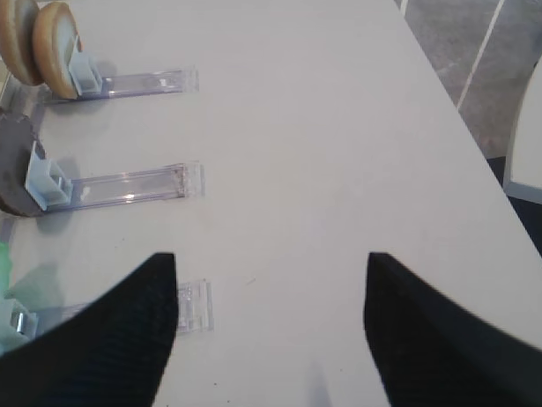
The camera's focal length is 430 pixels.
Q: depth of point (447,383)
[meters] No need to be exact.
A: It's about 0.07 meters away.
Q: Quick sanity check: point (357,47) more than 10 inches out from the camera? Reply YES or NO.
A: YES
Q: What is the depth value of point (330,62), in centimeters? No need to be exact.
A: Roughly 51 centimeters.
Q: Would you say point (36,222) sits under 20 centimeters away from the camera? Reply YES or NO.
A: NO
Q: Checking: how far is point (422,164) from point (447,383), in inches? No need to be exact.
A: Around 14 inches.
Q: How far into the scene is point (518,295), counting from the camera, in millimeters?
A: About 334 millimeters.
